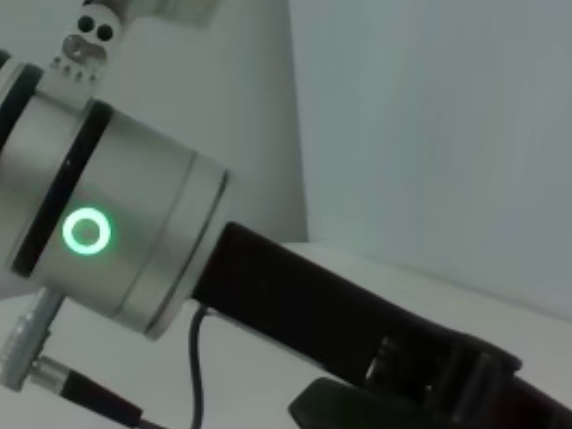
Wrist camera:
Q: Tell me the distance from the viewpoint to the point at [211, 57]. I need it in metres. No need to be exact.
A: Depth: 0.89 m.
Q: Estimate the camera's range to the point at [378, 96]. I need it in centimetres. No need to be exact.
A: Looks like 83 cm.
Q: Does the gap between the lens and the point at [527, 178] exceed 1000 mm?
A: no
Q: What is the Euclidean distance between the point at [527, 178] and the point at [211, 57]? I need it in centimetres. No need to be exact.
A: Looks like 25 cm.
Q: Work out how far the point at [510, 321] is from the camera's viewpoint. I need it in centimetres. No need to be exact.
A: 73 cm.
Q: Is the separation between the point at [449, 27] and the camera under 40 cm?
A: no
